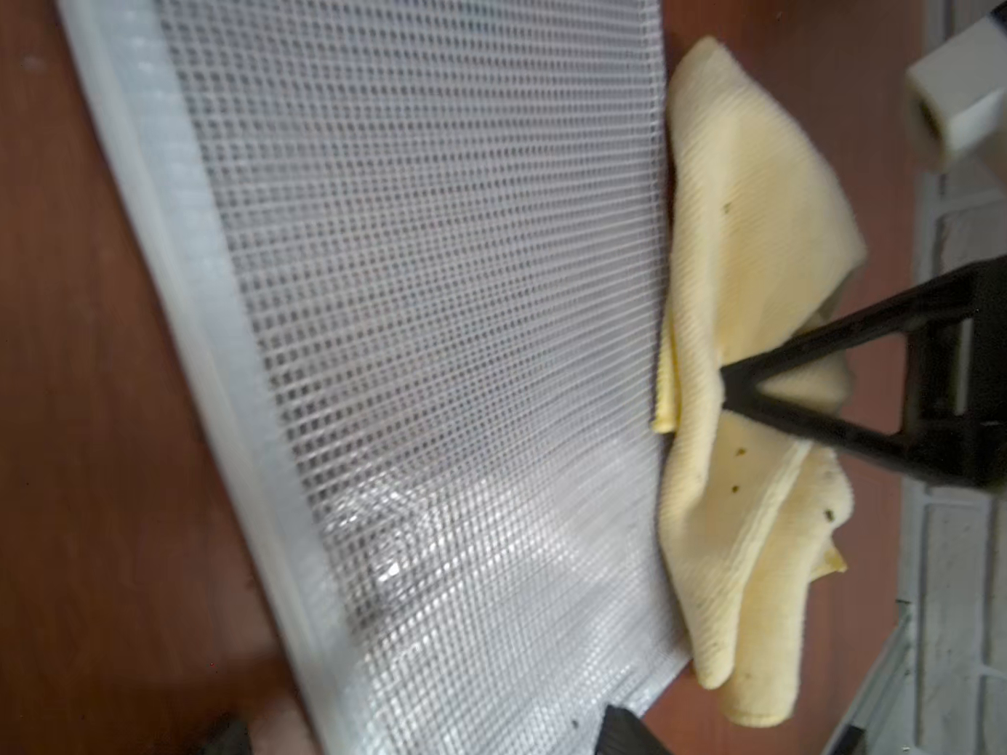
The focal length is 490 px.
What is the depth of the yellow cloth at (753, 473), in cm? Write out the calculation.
Actual size: about 21.5 cm
Edge pixels: (743, 723), (769, 97)
Size in the image = sqrt((769 - 743)^2 + (723 - 97)^2) = 627 px
Depth = focal length * actual size / size in the image = 490 * 21.5 / 627 = 16.8 cm
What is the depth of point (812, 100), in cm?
25.9
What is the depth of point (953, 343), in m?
0.16
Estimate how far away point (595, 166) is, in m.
0.15
